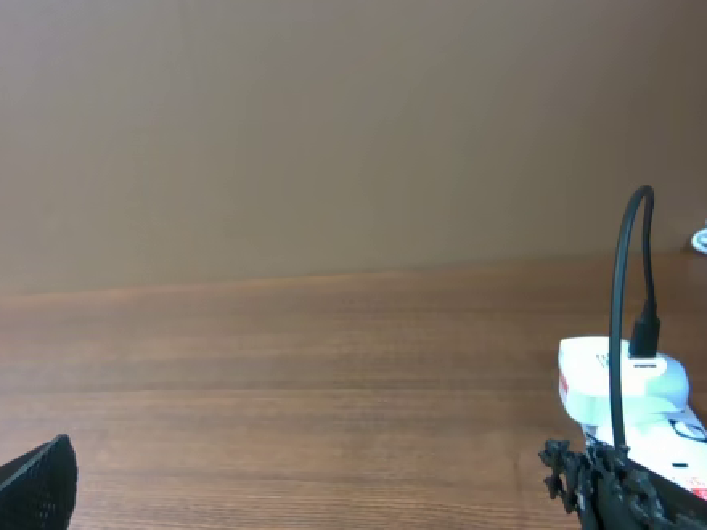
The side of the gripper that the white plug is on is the right.
